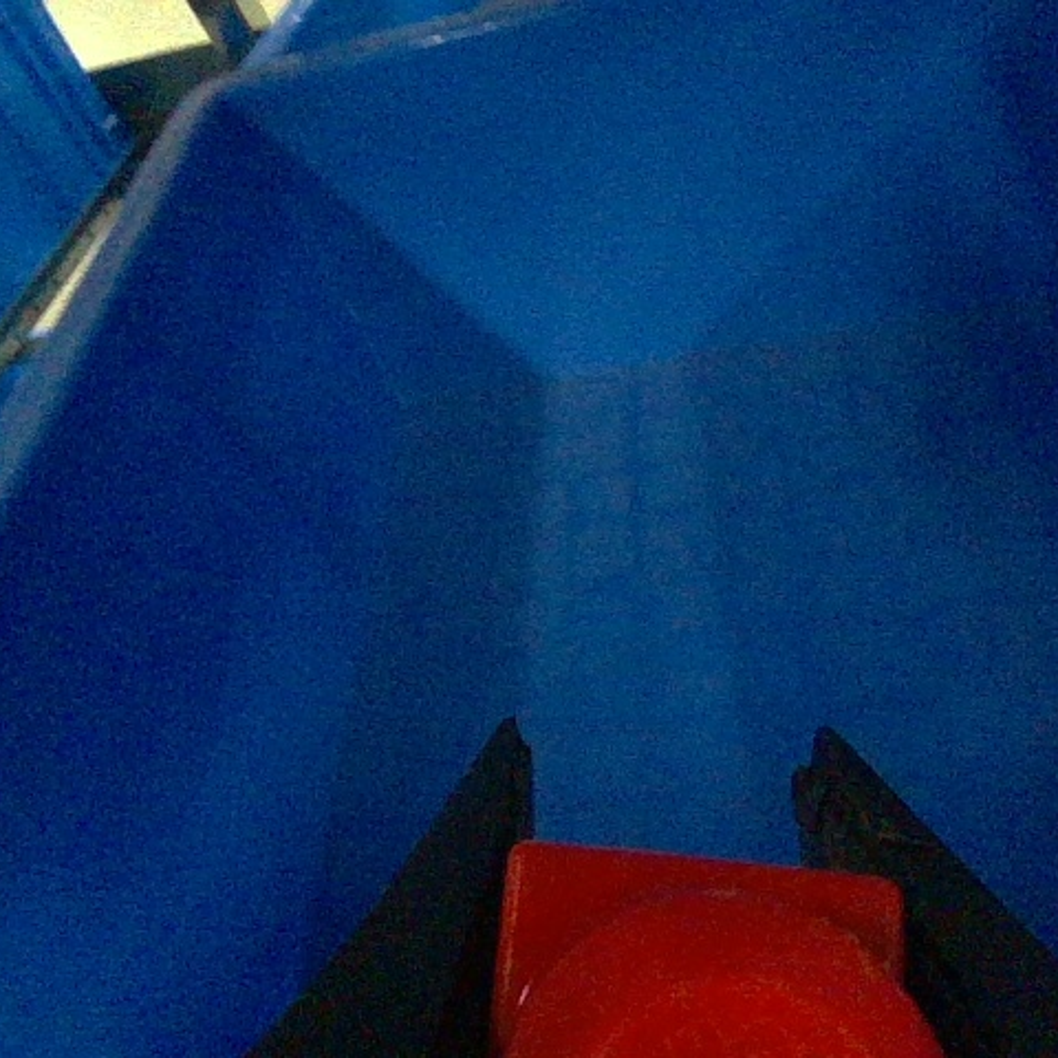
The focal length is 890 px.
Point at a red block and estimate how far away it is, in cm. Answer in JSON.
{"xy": [699, 951], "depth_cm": 6.5}
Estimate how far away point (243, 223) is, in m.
0.323
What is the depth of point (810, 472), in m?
0.373
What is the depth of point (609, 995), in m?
0.063
